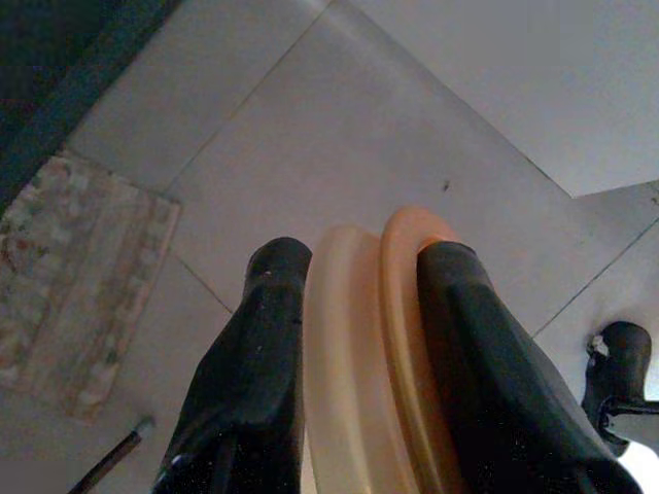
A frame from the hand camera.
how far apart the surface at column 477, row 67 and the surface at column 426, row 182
0.181 m
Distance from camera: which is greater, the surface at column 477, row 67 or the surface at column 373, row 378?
the surface at column 477, row 67
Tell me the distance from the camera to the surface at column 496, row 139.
0.618 m
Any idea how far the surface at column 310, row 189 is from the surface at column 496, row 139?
0.291 m
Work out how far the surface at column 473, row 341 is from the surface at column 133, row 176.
0.748 m
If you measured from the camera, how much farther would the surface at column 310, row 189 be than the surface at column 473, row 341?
0.606 m
